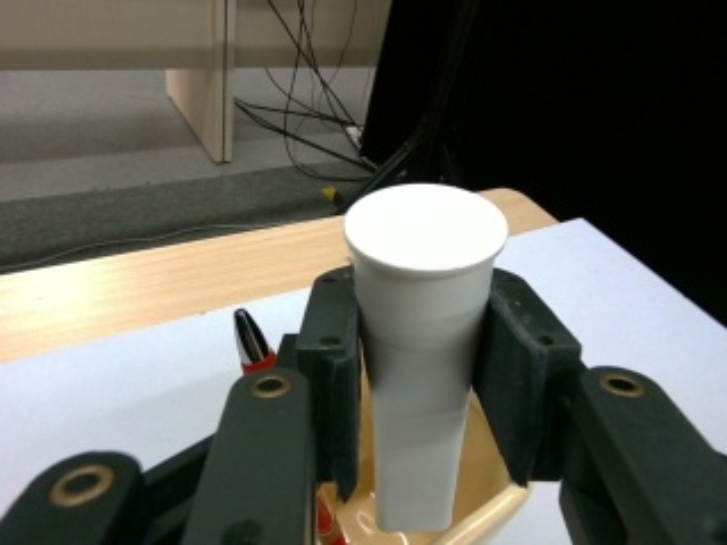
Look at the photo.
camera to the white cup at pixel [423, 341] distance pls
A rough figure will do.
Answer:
approximately 0.09 m
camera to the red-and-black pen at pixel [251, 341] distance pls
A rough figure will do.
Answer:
approximately 0.15 m
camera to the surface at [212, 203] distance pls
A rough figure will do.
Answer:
approximately 1.56 m
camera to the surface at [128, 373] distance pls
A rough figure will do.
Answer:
approximately 0.28 m
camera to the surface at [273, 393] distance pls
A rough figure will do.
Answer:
approximately 0.07 m
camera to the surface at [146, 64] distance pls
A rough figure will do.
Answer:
approximately 1.43 m
